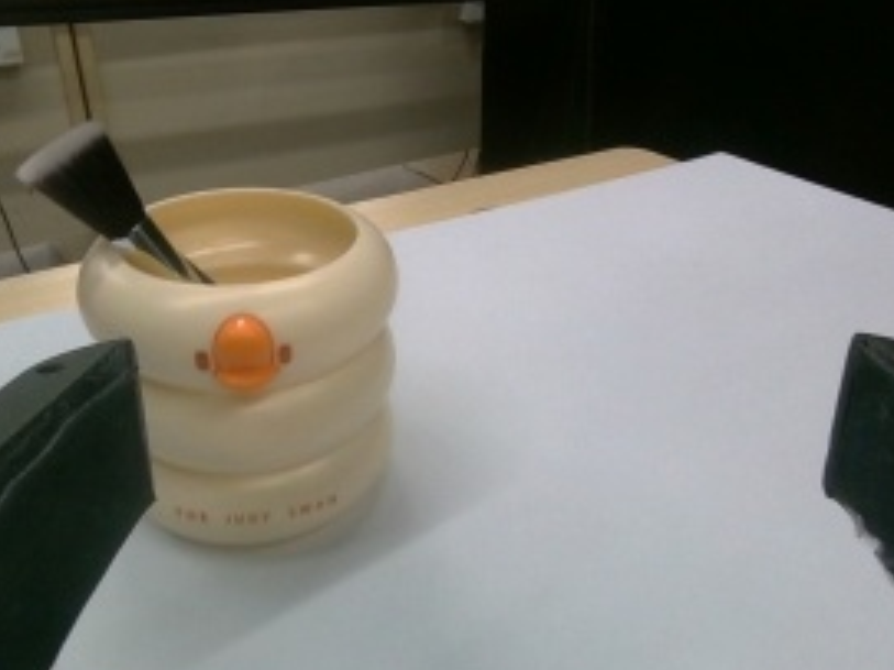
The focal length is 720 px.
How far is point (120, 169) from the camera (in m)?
0.207
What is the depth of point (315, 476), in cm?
23.5
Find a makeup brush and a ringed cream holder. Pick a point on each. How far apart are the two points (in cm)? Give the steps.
Makeup brush: at (74, 169), depth ≈ 19.8 cm
Ringed cream holder: at (268, 354), depth ≈ 19.8 cm
Offset across the image ≈ 7.5 cm
Depth offset = 19.8 − 19.8 = 0.0 cm
Distance = √(offset across the image² + depth offset²) = √(7.5² + 0.0²) = 7.5 cm
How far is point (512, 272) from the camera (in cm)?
43.3
